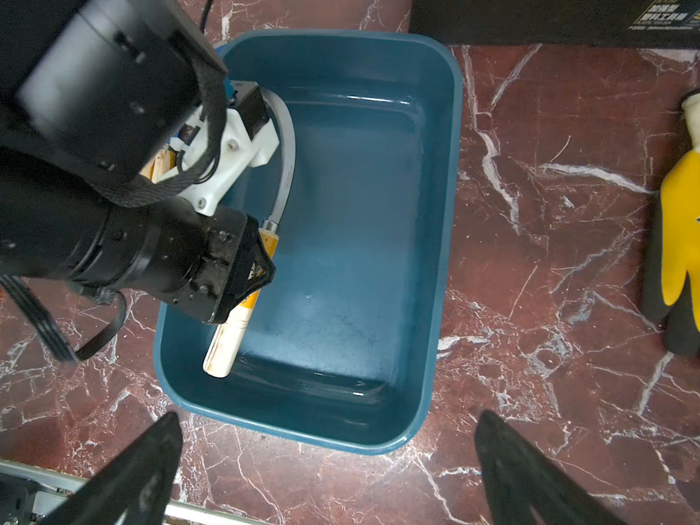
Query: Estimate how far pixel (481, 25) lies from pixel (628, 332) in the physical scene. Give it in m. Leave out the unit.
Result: 0.330
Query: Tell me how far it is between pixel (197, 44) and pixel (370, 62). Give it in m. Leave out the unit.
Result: 0.259
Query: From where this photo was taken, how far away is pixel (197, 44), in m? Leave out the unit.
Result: 0.093
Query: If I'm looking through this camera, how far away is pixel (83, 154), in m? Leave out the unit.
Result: 0.089
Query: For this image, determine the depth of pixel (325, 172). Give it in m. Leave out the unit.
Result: 0.342
